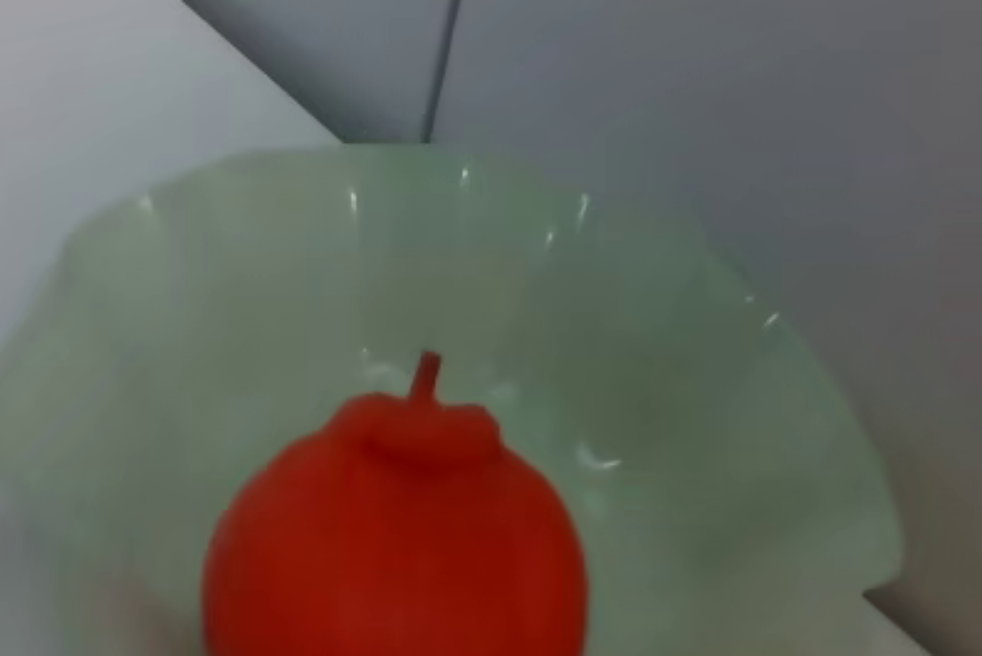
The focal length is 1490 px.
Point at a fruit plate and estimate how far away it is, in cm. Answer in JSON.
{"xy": [263, 288], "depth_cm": 41.1}
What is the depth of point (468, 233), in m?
0.43
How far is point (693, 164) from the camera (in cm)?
42.7
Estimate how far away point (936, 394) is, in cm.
39.5
